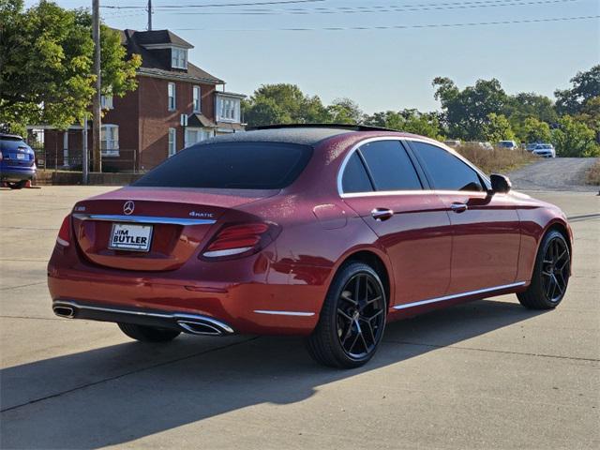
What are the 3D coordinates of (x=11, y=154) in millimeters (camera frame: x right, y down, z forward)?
(-7962, -1955, 25312)

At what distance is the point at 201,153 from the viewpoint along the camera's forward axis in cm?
670

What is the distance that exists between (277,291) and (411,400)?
1020mm

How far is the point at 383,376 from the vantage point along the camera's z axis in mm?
5859

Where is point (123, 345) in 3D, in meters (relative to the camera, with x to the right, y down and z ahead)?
(-1.32, 0.90, 6.87)

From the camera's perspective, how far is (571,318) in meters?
8.04

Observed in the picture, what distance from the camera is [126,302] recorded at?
220 inches

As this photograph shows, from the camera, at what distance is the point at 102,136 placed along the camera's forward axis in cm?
5809

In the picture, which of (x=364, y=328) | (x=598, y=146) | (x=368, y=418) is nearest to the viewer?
(x=368, y=418)

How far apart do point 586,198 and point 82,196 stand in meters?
17.0

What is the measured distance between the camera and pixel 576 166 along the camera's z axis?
184 ft

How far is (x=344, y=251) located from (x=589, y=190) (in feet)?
118

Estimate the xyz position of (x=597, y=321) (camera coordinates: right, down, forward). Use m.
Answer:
(2.57, 0.83, 7.90)

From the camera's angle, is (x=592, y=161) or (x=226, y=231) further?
(x=592, y=161)

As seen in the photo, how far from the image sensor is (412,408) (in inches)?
201

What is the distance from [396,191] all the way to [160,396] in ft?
7.70

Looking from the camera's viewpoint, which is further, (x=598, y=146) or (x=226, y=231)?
(x=598, y=146)

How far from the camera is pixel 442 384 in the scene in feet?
18.5

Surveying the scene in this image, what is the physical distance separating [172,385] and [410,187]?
2388mm

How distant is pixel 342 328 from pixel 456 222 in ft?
5.20

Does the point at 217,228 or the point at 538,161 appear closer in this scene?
the point at 217,228

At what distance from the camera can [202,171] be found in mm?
6367

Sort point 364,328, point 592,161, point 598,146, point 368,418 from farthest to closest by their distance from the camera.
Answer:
point 598,146 > point 592,161 > point 364,328 > point 368,418
